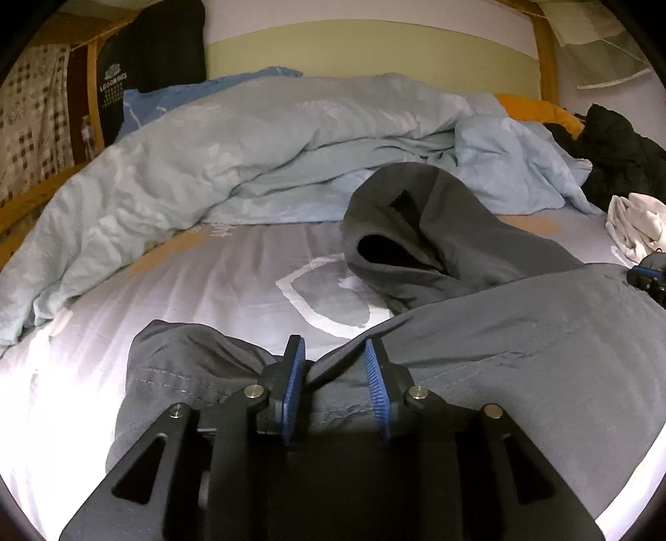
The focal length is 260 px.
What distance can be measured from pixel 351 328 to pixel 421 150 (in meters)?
0.493

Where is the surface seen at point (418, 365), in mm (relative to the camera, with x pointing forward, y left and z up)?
(111, -41, -41)

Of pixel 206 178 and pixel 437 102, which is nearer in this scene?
pixel 206 178

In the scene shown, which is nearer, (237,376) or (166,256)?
(237,376)

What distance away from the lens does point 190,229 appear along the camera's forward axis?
0.393m

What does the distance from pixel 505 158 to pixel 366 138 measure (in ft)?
0.943

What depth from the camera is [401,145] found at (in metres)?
0.475

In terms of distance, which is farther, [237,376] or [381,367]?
[237,376]

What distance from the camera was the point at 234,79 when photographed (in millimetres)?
606

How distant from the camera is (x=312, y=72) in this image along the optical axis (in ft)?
2.178

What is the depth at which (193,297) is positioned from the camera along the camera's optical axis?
0.238m

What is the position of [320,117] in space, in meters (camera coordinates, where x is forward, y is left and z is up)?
(0.414, 0.020, 0.301)

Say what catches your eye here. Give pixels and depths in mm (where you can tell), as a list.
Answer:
- bed (104,354)
- big grey jacket (520,354)
- crumpled light blue blanket (249,146): 386 mm

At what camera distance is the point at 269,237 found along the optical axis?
1.123 feet

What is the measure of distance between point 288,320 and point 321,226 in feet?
0.616

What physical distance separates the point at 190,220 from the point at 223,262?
164 mm

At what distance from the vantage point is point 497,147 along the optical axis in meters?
0.414

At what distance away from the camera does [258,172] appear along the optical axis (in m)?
0.407
